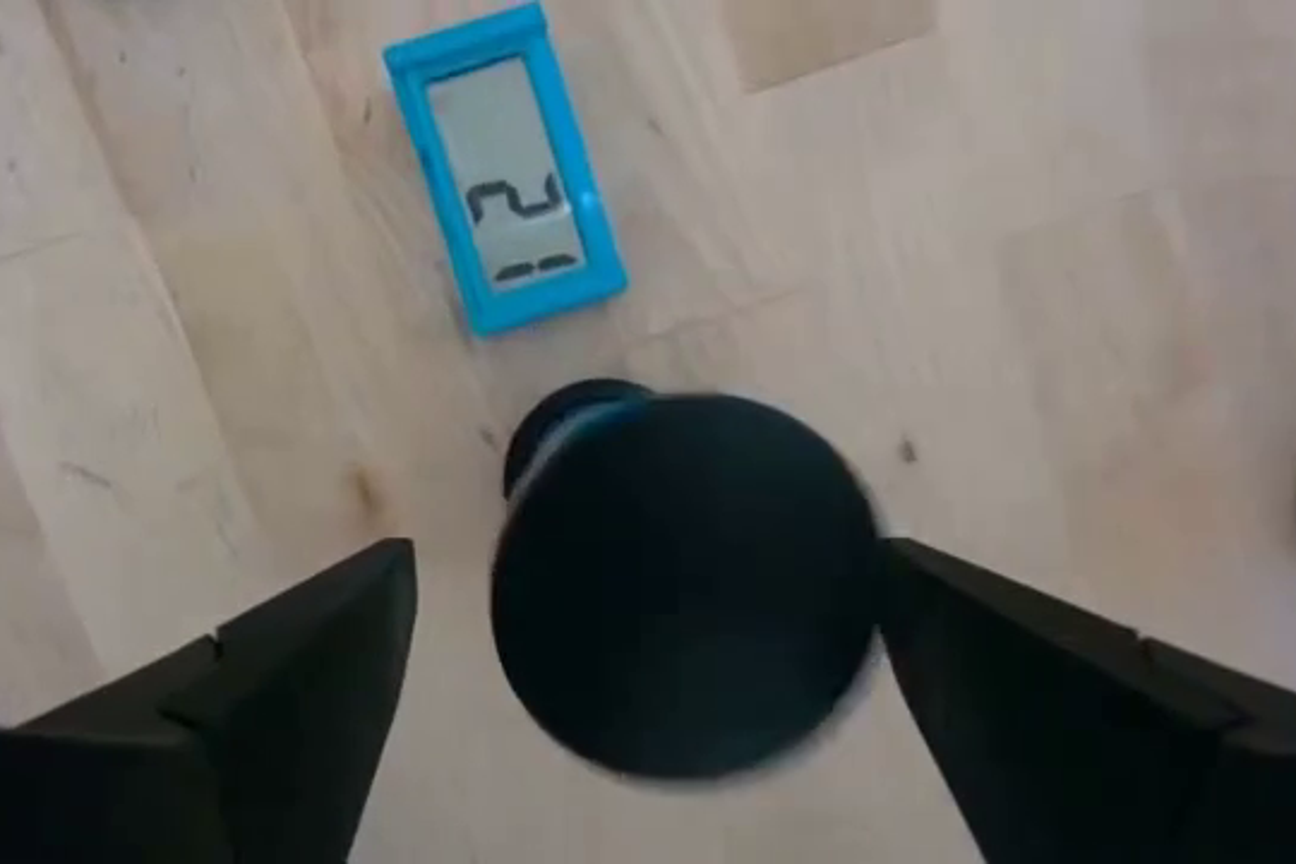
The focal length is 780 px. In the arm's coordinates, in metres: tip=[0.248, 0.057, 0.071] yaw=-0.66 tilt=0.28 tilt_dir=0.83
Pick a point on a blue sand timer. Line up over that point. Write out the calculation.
Blue sand timer: pixel (682, 579)
Going straight down, the gripper lands at: (643, 569)
Error right in the image ≈ 0.002 m
Error up in the image ≈ 0.004 m
Image right, in the arm's axes = (cos(yaw), sin(yaw)) = (cos(-0.66), sin(-0.66)) = (0.790, -0.613)
Image up, in the arm's axes = (-sin(yaw), cos(yaw)) = (0.613, 0.790)
Move = error right × image right + error up × image up = 0.002 × (0.790, -0.613) + 0.004 × (0.613, 0.790) = (0.004, 0.002) m
Target = tip + move = (0.248, 0.057) + (0.004, 0.002) = (0.252, 0.059) m
Distance to move = √(0.004² + 0.002²) = 0.004 m
Already lined up (within 0.02 m)? 0.004 < 0.02, so yes
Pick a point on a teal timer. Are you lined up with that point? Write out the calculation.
Teal timer: pixel (507, 164)
Going straight down, the gripper lands at: (643, 569)
Error right in the image ≈ -0.022 m
Error up in the image ≈ 0.073 m
Image right, in the arm's axes = (cos(yaw), sin(yaw)) = (cos(-0.66), sin(-0.66)) = (0.790, -0.613)
Image up, in the arm's axes = (-sin(yaw), cos(yaw)) = (0.613, 0.790)
Move = error right × image right + error up × image up = -0.022 × (0.790, -0.613) + 0.073 × (0.613, 0.790) = (0.027, 0.071) m
Target = tip + move = (0.248, 0.057) + (0.027, 0.071) = (0.275, 0.128) m
Distance to move = √(0.027² + 0.071²) = 0.076 m
Lined up (within 0.02 m)? 0.076 ≥ 0.02, so no
